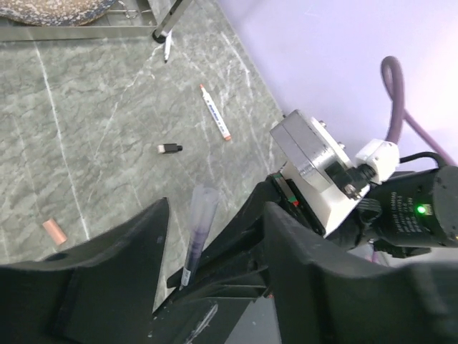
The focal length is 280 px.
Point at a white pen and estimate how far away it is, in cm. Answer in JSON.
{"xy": [210, 104], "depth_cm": 51.4}
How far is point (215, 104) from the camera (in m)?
0.532
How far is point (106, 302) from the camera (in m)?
0.075
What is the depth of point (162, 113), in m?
0.452
